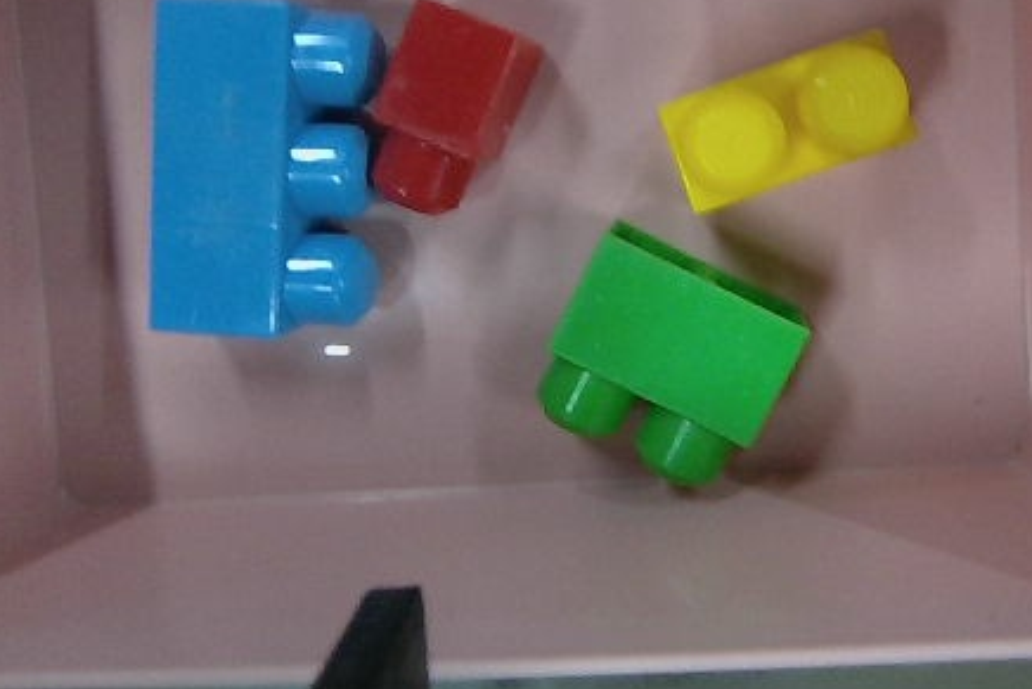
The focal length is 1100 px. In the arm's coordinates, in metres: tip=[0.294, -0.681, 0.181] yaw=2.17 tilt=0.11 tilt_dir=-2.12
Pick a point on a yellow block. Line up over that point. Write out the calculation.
Yellow block: at (775, 126)
Where the gripper would land: (742, 415)
Gap right in the image ≈ 0.009 m
Gap up in the image ≈ 0.077 m
Image right, in the arm's axes = (cos(yaw), sin(yaw)) = (cos(2.17), sin(2.17)) = (-0.564, 0.826)
Image up, in the arm's axes = (-sin(yaw), cos(yaw)) = (-0.826, -0.564)
Move = gap right * image right + gap up * image up = 0.009 * (-0.564, 0.826) + 0.077 * (-0.826, -0.564) = (-0.069, -0.036) m
New position = tip + move = (0.294, -0.681) + (-0.069, -0.036) = (0.225, -0.717) m
Length of the move = sqrt((-0.069)^2 + (-0.036)^2) = 0.078 m
Lined up to begin with (within 0.02 m)? 0.078 >= 0.02, so no
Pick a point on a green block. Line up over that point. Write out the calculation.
Green block: at (659, 327)
Where the gripper would land: (742, 415)
Gap right in the image ≈ -0.023 m
Gap up in the image ≈ 0.025 m
Image right, in the arm's axes = (cos(yaw), sin(yaw)) = (cos(2.17), sin(2.17)) = (-0.564, 0.826)
Image up, in the arm's axes = (-sin(yaw), cos(yaw)) = (-0.826, -0.564)
Move = gap right * image right + gap up * image up = -0.023 * (-0.564, 0.826) + 0.025 * (-0.826, -0.564) = (-0.008, -0.033) m
New position = tip + move = (0.294, -0.681) + (-0.008, -0.033) = (0.286, -0.714) m
Length of the move = sqrt((-0.008)^2 + (-0.033)^2) = 0.034 m
Lined up to begin with (within 0.02 m)? 0.034 >= 0.02, so no
